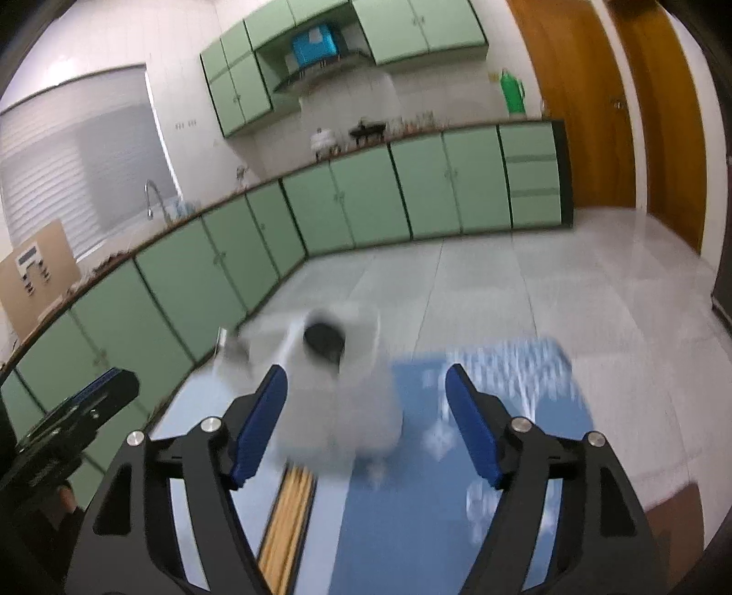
**How far do you reckon the holder located at x=338, y=407 is from the metal spoon located at x=227, y=341 (millimetres)? Return JSON.**
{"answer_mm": 129}

**will need to grip the black spoon located at x=323, y=338, how wide is it
Give it in millimetres. Return JSON.**
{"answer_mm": 38}

**The holder is how far from the camera (millimetres)? Return JSON.**
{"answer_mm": 196}

**Camera distance of the blue mat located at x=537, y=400 (millimetres)? Return JSON.**
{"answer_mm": 227}

